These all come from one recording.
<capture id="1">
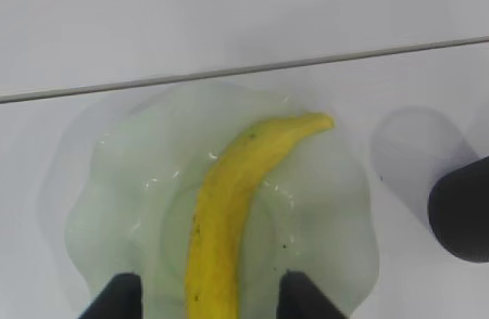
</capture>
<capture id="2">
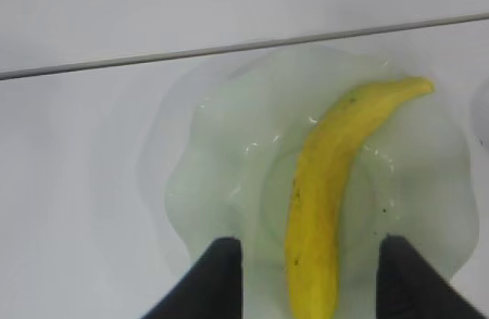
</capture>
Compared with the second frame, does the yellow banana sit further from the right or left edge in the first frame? Right.
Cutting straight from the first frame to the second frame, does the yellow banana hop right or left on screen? Right.
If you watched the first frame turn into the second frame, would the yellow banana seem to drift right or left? Right.
